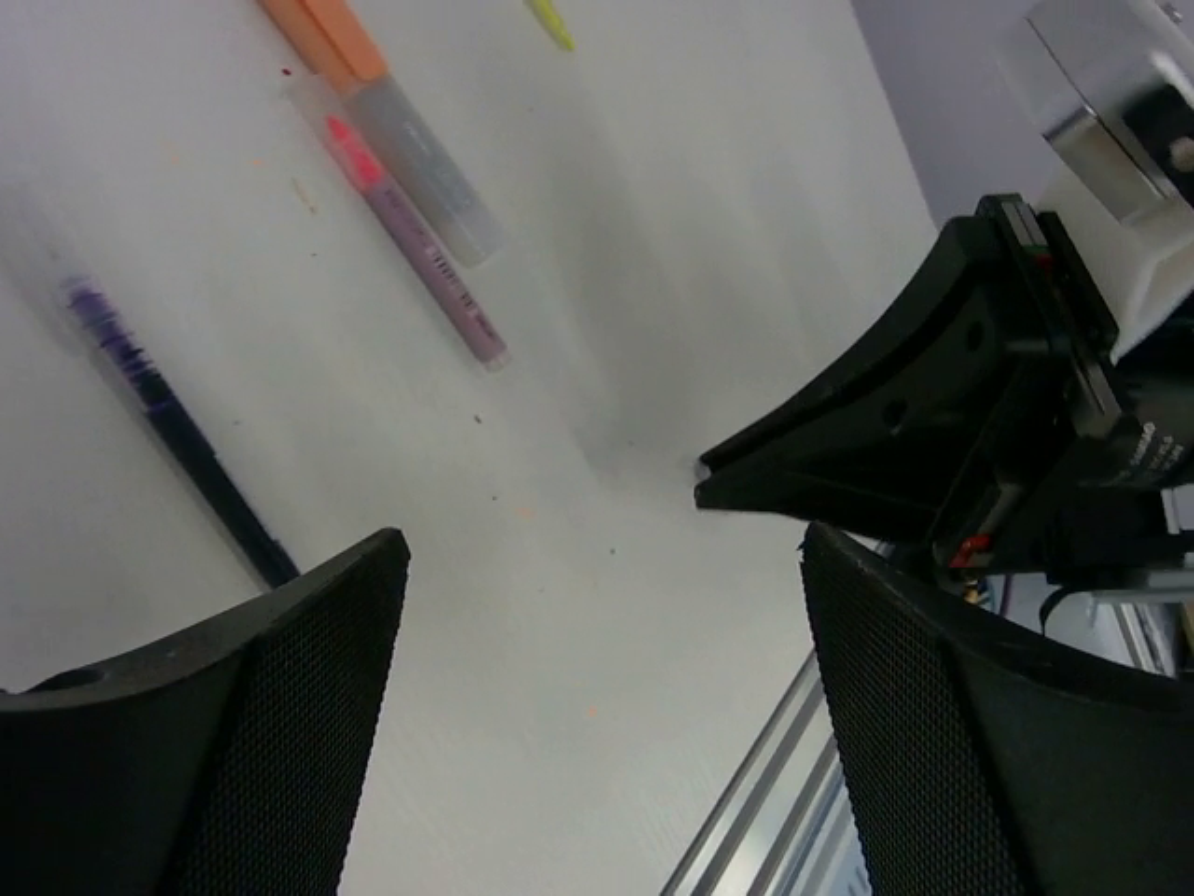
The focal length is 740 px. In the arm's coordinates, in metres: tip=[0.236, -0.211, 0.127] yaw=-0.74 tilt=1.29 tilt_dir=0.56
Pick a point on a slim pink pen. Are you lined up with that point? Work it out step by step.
Slim pink pen: at (318, 101)
Spot straight below the gripper: (350, 595)
Gap right in the image ~ -0.035 m
Gap up in the image ~ 0.167 m
Image right, in the arm's axes = (cos(yaw), sin(yaw)) = (cos(-0.74), sin(-0.74)) = (0.738, -0.674)
Image up, in the arm's axes = (-sin(yaw), cos(yaw)) = (0.674, 0.738)
Move = gap right * image right + gap up * image up = -0.035 * (0.738, -0.674) + 0.167 * (0.674, 0.738) = (0.087, 0.147) m
Goal = tip + move = (0.236, -0.211) + (0.087, 0.147) = (0.323, -0.064) m
Length of the move = sqrt(0.087**2 + 0.147**2) = 0.171 m
Lined up (within 0.02 m)? 0.171 >= 0.02, so no
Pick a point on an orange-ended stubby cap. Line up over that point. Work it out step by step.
Orange-ended stubby cap: at (321, 28)
Spot straight below the gripper: (350, 595)
Gap right in the image ~ -0.040 m
Gap up in the image ~ 0.185 m
Image right, in the arm's axes = (cos(yaw), sin(yaw)) = (cos(-0.74), sin(-0.74)) = (0.738, -0.674)
Image up, in the arm's axes = (-sin(yaw), cos(yaw)) = (0.674, 0.738)
Move = gap right * image right + gap up * image up = -0.040 * (0.738, -0.674) + 0.185 * (0.674, 0.738) = (0.095, 0.163) m
Goal = tip + move = (0.236, -0.211) + (0.095, 0.163) = (0.331, -0.048) m
Length of the move = sqrt(0.095**2 + 0.163**2) = 0.189 m
Lined up before the move (within 0.02 m)? 0.189 >= 0.02, so no
